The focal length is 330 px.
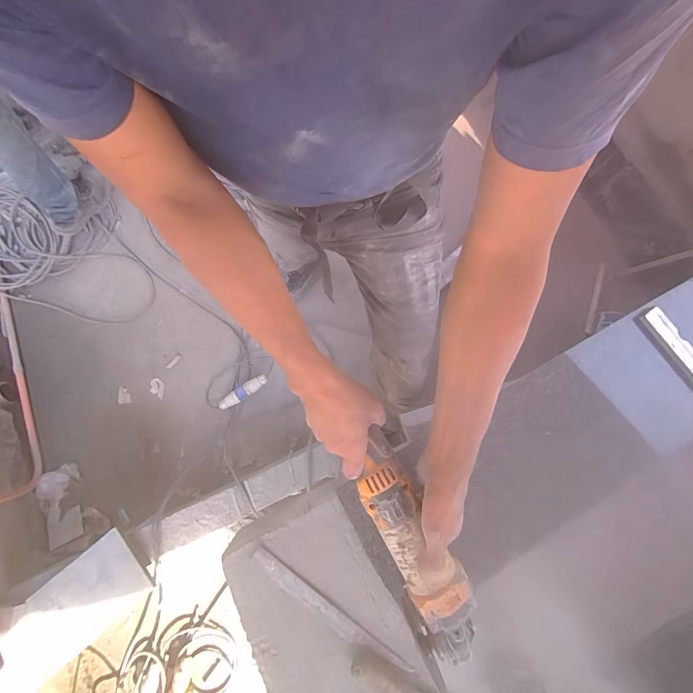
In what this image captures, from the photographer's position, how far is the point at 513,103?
0.202 metres

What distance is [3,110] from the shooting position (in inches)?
40.29

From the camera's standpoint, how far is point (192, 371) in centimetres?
130.2

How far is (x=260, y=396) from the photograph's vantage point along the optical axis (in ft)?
4.318

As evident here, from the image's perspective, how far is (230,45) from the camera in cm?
19.9

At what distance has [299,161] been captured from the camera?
1.172 ft

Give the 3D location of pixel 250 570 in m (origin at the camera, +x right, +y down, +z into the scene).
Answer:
(-0.141, 0.329, 0.489)

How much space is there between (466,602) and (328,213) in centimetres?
52.8

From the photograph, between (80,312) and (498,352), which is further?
(80,312)

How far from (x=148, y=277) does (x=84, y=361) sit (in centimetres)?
40.4

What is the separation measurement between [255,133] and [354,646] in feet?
2.166

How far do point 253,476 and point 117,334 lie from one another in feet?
2.677

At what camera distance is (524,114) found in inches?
7.83

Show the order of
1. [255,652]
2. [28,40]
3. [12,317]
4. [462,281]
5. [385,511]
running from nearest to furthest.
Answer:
[28,40], [462,281], [385,511], [255,652], [12,317]

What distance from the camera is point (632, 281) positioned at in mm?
1456

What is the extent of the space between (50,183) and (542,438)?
1.678 m

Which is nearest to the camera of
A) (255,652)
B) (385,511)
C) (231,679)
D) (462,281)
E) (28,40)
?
(28,40)

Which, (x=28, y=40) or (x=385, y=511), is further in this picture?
(x=385, y=511)

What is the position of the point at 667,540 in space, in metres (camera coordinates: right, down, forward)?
(0.565, 0.342, 0.585)

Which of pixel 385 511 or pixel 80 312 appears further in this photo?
pixel 80 312

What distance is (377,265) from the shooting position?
1.750 feet

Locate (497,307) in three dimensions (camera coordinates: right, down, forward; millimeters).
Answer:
(141, -36, 310)

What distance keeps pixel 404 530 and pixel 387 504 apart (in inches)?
1.43
